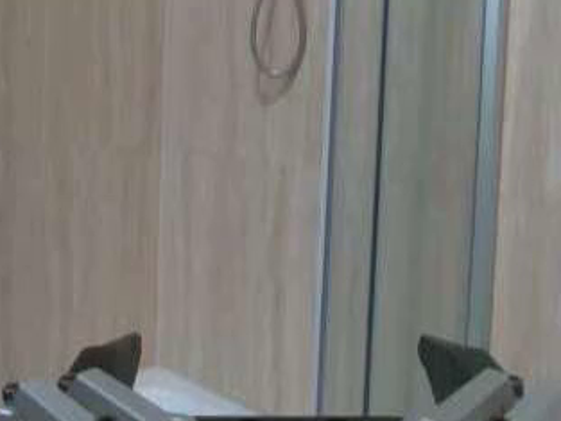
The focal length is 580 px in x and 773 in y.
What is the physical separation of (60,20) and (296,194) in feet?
1.683

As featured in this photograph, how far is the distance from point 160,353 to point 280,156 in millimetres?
456

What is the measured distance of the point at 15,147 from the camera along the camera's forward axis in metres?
1.028

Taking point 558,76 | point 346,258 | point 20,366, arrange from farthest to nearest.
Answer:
point 20,366
point 558,76
point 346,258

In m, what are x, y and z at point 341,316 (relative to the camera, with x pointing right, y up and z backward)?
(0.068, -0.088, -0.658)

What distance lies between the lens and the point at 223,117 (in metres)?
1.164

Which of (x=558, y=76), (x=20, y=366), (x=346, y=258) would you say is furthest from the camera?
(x=20, y=366)

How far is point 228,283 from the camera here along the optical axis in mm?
1168

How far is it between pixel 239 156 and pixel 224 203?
0.079 metres

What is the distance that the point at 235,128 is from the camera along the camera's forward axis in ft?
3.766

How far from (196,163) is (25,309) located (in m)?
0.393

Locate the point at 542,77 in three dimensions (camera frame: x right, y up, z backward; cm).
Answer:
(36.7, 14.0, -82.0)

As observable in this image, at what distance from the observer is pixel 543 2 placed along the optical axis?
0.814 metres

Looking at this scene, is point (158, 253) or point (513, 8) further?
point (158, 253)

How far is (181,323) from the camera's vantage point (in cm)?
124.8

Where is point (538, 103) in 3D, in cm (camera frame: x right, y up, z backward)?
(36.3, 11.4, -82.5)

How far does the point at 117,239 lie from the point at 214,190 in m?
0.222

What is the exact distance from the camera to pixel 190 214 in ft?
4.004

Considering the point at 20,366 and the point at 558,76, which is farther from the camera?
the point at 20,366

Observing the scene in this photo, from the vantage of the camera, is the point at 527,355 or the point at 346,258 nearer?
the point at 346,258

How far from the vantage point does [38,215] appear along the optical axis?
107.4cm

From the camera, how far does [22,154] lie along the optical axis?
103.8 centimetres

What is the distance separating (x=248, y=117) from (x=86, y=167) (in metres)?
0.333
